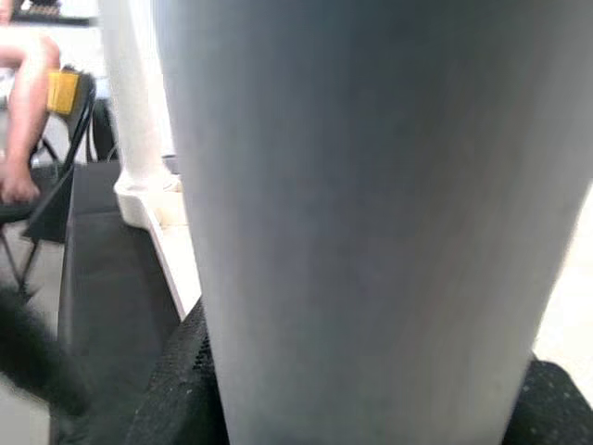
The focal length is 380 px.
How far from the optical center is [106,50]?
0.298 meters

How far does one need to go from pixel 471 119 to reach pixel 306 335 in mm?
37

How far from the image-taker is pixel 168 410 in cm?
6.1

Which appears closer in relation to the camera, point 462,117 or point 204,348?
point 462,117

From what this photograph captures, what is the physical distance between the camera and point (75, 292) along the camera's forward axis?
27.7cm

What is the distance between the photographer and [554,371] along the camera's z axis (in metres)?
0.070

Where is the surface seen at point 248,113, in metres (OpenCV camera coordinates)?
(-0.006, -0.014, 0.050)

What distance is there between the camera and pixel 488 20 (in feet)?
0.138

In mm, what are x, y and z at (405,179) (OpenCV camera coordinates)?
(14, -5, 48)

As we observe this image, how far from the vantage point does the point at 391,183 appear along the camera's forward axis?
0.159 feet

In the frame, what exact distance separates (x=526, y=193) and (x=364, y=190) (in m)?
0.022

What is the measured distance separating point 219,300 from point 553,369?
0.063 m

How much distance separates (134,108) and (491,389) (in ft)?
1.083

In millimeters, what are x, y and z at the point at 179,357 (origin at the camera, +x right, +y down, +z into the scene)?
(-21, 25, 68)

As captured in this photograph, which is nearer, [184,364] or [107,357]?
[184,364]

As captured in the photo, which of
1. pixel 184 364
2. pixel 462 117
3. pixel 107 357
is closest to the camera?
pixel 462 117

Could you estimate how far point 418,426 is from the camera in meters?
0.061

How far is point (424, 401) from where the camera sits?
0.192 feet

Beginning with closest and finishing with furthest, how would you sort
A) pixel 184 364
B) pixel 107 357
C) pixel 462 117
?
pixel 462 117
pixel 184 364
pixel 107 357

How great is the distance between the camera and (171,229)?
322 millimetres

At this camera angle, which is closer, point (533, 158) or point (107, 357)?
point (533, 158)

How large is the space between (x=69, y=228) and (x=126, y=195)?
7.0cm

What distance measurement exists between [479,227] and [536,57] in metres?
0.022
